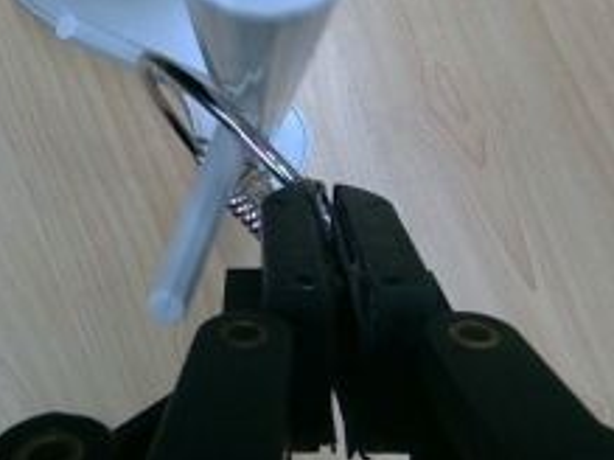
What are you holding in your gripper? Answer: I'm holding a shiny metal object with a looped wire and a coiled section.
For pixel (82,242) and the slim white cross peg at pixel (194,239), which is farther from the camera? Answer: pixel (82,242)
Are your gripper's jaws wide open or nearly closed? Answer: Nearly closed
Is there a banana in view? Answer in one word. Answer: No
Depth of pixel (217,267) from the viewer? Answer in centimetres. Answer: 31.8 cm
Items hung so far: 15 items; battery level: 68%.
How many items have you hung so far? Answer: I have hung 15 items so far.
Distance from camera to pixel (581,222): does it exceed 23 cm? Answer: yes
